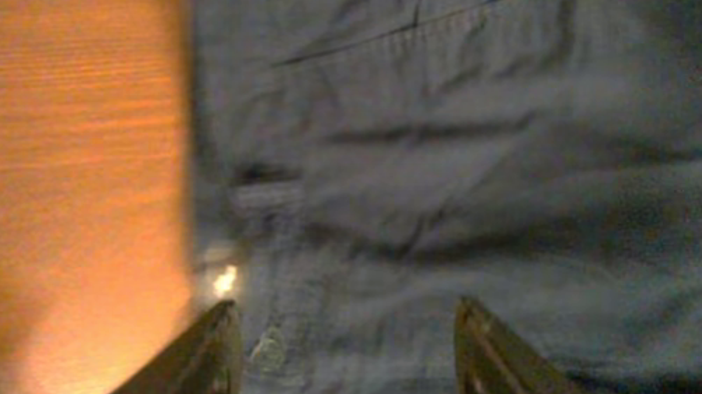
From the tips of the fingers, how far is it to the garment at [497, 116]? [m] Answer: Roughly 0.236 m.
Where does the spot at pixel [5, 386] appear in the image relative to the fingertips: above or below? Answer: Below.
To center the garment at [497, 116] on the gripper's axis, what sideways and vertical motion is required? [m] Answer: 0.096 m to the right / 0.034 m down.
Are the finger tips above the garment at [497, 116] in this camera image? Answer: No.
